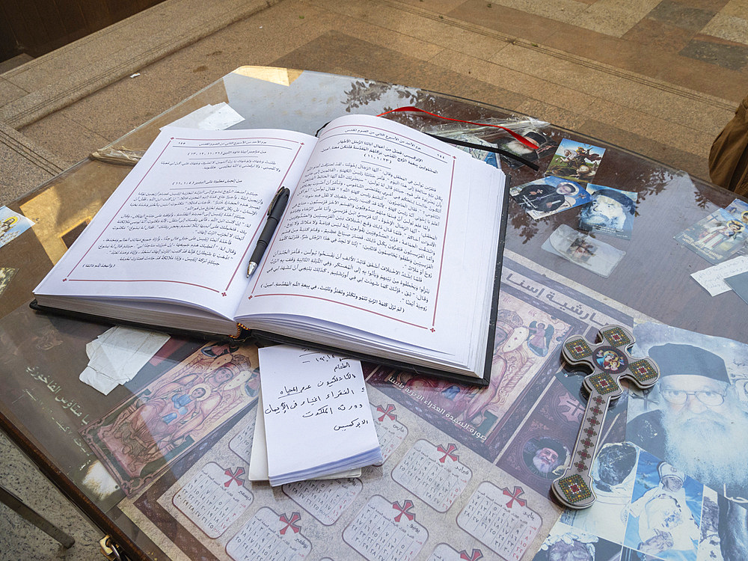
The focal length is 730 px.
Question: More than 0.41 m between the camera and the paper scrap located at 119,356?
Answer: Yes

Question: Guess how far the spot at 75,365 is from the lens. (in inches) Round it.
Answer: About 29 in

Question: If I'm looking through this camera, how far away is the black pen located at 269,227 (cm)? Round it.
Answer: About 78 cm

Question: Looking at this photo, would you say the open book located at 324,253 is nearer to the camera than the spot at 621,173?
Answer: Yes

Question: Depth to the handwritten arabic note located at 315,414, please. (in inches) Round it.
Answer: About 27 in

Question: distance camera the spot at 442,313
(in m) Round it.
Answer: About 0.71 m

